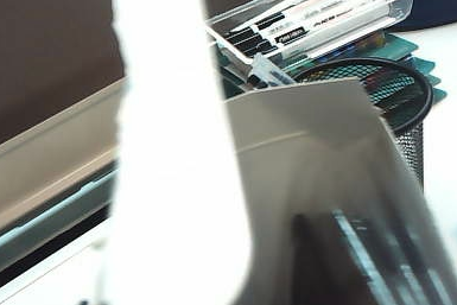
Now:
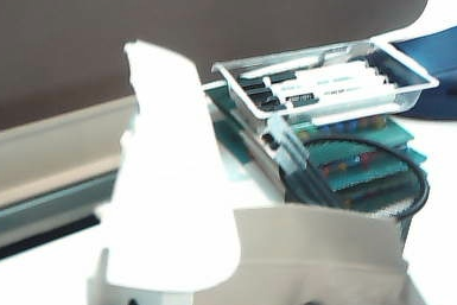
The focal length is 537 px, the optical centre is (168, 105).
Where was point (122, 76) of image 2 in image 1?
[115, 57]
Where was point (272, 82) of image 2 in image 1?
[260, 27]
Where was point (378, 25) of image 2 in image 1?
out of view
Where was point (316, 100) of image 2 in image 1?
[306, 33]
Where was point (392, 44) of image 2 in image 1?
out of view
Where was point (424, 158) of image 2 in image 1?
[432, 64]
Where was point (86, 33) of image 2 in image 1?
[63, 26]
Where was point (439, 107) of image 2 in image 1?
[438, 10]
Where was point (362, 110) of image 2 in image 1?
[357, 32]
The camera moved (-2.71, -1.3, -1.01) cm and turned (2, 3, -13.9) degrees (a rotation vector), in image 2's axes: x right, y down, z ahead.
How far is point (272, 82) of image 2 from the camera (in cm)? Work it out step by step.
Match in image 1: (260, 27)
Lens distortion: small
Corrected for the turn = (260, 27) rotated by (-2, -3, 13.9) degrees = (245, 67)
Shift in x = 245 − 272 = -27 px
Pixels from centre = 245 − 168 = 77 px
Depth = (focal length × move right − pixels from centre × move ahead) ÷ shift = (537 × (-2.71) − 77 × (-1.01)) ÷ (-27) = (-1455.27 − (-77.77)) ÷ (-27) = -1377.5 ÷ (-27) = 51.0 cm
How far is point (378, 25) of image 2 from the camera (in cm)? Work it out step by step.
Match in image 1: out of view, so can't triangulate
Depth ≈ 68.5 cm
